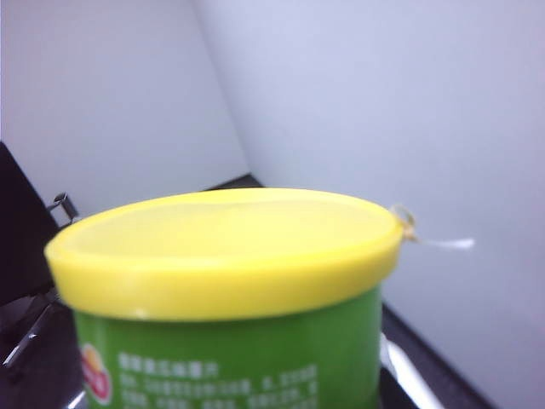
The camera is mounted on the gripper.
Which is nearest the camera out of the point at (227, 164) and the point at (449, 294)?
The point at (449, 294).
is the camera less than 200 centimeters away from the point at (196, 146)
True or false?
False.
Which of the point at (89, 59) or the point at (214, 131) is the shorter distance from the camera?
The point at (89, 59).
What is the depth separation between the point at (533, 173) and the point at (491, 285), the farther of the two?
Roughly 20 centimeters.
